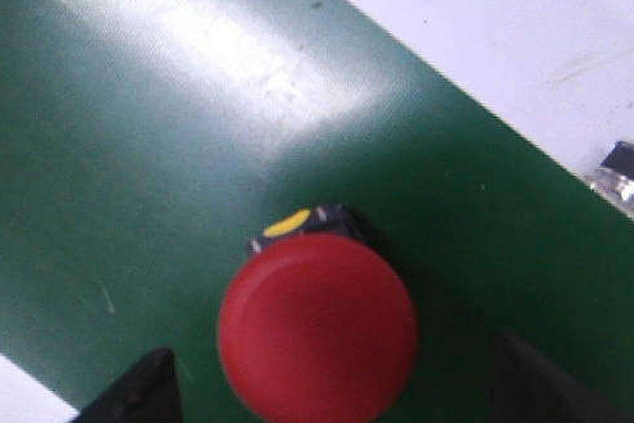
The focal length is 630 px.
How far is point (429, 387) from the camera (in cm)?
19.7
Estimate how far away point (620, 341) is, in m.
0.194
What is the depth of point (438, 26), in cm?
25.6
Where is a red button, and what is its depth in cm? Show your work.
Pixel: (318, 317)
Endpoints: (246, 264), (389, 406)
Size in the image = sqrt((389 - 246)**2 + (406 - 264)**2) = 202 px
Physical size ~ 4.4 cm
Depth = focal length * physical size / size in the image = 630 * 4.4 / 202 = 13.7 cm
